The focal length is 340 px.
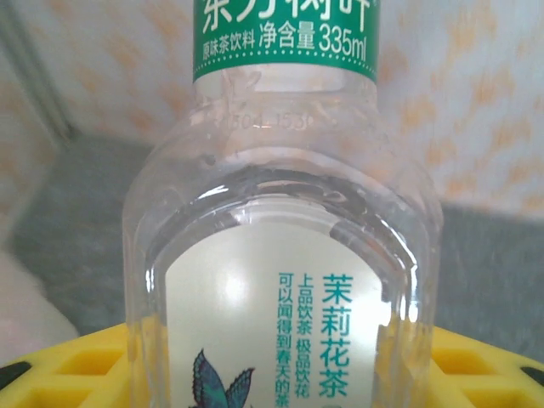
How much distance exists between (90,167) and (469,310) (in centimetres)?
63.7

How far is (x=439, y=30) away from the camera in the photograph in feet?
1.249

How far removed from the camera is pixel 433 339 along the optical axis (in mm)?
73

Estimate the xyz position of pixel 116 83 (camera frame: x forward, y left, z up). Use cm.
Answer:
(51.8, 23.6, 18.9)

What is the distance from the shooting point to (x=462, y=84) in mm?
430

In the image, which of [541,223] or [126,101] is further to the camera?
[541,223]

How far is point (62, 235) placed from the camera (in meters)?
0.482

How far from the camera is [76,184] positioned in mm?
530

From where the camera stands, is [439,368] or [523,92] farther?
[523,92]

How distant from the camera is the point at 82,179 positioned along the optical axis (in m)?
0.536

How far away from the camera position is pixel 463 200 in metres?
0.604

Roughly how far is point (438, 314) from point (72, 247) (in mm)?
538

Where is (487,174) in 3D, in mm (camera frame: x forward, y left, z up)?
(552, -366, 50)

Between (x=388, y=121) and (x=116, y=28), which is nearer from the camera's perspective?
(x=116, y=28)

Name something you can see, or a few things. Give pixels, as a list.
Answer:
- green-label bottle [280, 255]

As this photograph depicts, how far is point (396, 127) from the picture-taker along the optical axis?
0.502 meters

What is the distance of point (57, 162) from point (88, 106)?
4.28 inches

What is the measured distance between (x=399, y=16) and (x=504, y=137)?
10.03 inches
